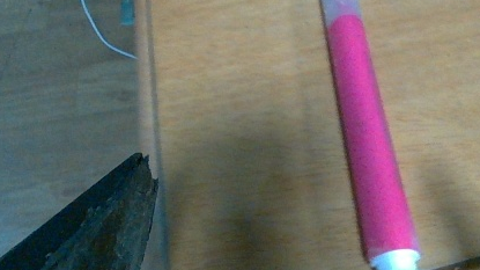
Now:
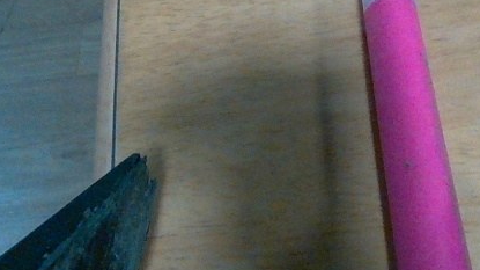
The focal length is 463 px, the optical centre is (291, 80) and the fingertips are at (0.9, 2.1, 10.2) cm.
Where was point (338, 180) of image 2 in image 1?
[314, 141]
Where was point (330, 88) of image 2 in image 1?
[306, 82]
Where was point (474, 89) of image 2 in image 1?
[406, 77]
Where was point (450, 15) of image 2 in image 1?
[389, 28]
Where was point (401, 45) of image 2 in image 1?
[354, 49]
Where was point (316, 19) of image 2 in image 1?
[294, 36]
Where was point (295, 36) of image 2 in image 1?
[280, 49]
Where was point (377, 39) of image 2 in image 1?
[337, 47]
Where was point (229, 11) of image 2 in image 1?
[231, 34]
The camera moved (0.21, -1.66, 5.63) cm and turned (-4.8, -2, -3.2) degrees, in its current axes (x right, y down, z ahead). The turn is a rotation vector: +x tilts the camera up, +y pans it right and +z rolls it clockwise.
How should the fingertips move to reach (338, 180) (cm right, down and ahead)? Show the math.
Match in image 1: (314, 141)
Lens distortion: small
Corrected for the turn = (314, 141) rotated by (4.8, 2, 3.2) degrees = (328, 104)
Shift in y = 104 - 180 = -76 px
Pixels from centre = 104 - 80 = 24 px
Depth = (focal length * move down - pixels from centre * move ahead) / shift = (463 * (-1.66) - 24 * 5.63) / (-76) = (-768.58 - 135.12) / (-76) = -903.7 / (-76) = 11.9 cm
Right of the camera = (x - centre x) * depth / focal length = (338 - 291) * 11.9 / 463 = 1.2 cm
Down from the camera = (y - centre y) * depth / focal length = (180 - 80) * 11.9 / 463 = 2.6 cm
Offset = (right, down, depth) - fingertips = (1.2, 2.6, 11.9) - (0.9, 2.1, 10.2) = (0.3, 0.5, 1.7) cm
Is that point where the fingertips would close? maybe
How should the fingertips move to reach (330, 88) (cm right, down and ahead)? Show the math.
Match in image 1: (306, 82)
Lens distortion: small
Corrected for the turn = (306, 82) rotated by (4.8, 2, 3.2) degrees = (323, 44)
Shift in y = 44 - 88 = -44 px
Pixels from centre = 44 - 80 = -36 px
Depth = (focal length * move down - pixels from centre * move ahead) / shift = (463 * (-1.66) - (-36) * 5.63) / (-44) = (-768.58 - (-202.68)) / (-44) = -565.9 / (-44) = 12.9 cm
Right of the camera = (x - centre x) * depth / focal length = (330 - 291) * 12.9 / 463 = 1.1 cm
Down from the camera = (y - centre y) * depth / focal length = (88 - 80) * 12.9 / 463 = 0.2 cm
Offset = (right, down, depth) - fingertips = (1.1, 0.2, 12.9) - (0.9, 2.1, 10.2) = (0.2, -1.9, 2.7) cm
Is that point where the fingertips would close? no
